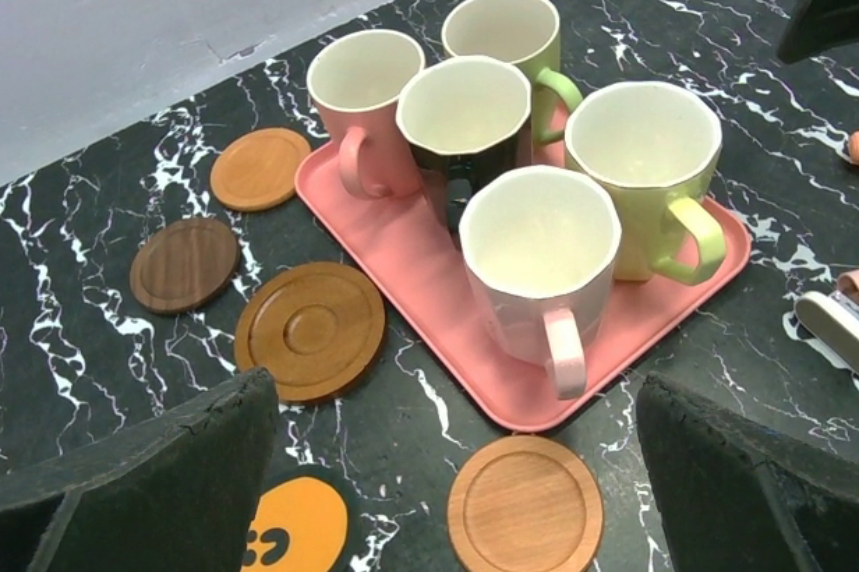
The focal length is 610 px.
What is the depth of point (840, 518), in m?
0.069
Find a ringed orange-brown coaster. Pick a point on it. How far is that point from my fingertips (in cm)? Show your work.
Where the fingertips would meet: at (455, 382), depth: about 14.9 cm
Ringed orange-brown coaster: at (526, 500), depth: about 34.9 cm
Ahead = object depth - fingertip depth = 34.9 - 14.9 = 20.0 cm
Right of the fingertips: about 3.8 cm
Down from the fingertips: about 9.2 cm
Straight-line distance = sqrt(ahead^2 + right^2 + down^2) = sqrt(20.0^2 + 3.8^2 + 9.2^2) = 22.3 cm
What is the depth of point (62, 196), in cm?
54.2
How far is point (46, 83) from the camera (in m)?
0.540
